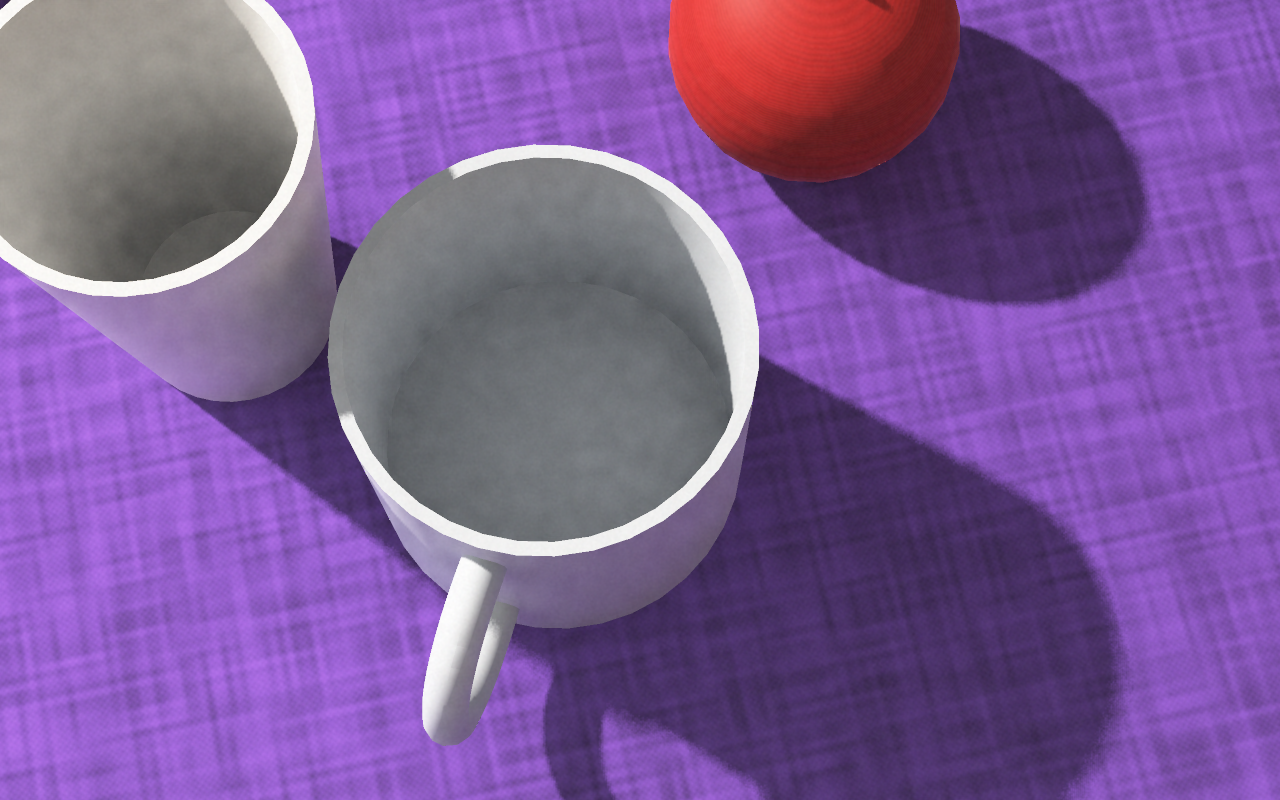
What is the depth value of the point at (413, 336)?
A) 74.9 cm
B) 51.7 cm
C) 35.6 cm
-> B) 51.7 cm
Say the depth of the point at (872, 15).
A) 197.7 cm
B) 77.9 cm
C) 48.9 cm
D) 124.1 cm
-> C) 48.9 cm
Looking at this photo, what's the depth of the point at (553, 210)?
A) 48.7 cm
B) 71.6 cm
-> A) 48.7 cm
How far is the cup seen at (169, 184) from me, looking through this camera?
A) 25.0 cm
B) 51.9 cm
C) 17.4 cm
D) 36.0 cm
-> B) 51.9 cm
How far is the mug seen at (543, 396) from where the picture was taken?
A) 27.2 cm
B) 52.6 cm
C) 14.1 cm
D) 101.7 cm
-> B) 52.6 cm
